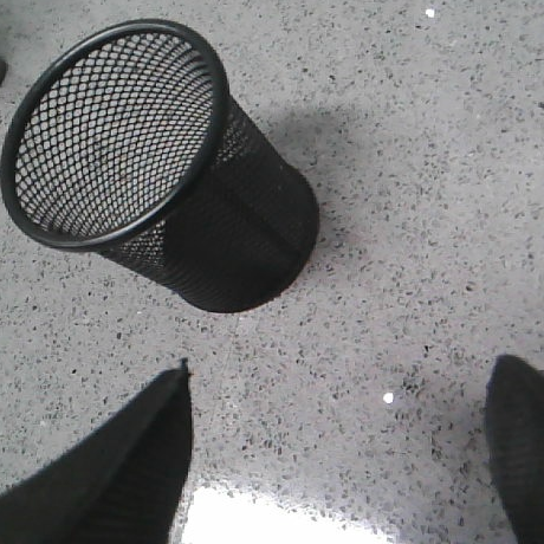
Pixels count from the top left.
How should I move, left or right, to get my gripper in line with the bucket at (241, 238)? Left
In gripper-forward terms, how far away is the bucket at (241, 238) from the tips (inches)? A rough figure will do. Approx. 4 inches
